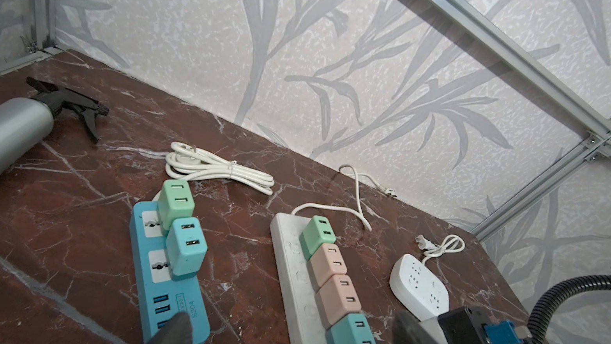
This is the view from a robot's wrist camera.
1. Trimming the picture strip by strip from its top, does the teal plug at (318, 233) survive longer than the blue power strip?
A. no
B. yes
A
2. For the quickest grab of the blue power strip, should the gripper parked at the right or left edge of the picture be used?
A. right
B. left
B
3. If I put my fingers on the right side of the teal plug, from the camera's view, are they between the teal plug and the blue power strip?
A. yes
B. no
B
